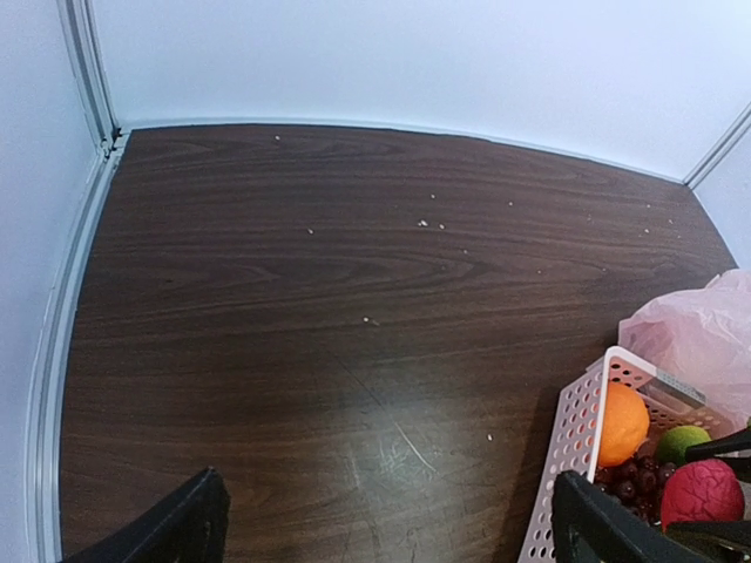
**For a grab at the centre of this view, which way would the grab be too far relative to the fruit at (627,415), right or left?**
Left.

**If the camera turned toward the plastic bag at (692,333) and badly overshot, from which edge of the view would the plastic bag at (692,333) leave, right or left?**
Left.

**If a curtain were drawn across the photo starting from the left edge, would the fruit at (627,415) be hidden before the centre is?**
No.

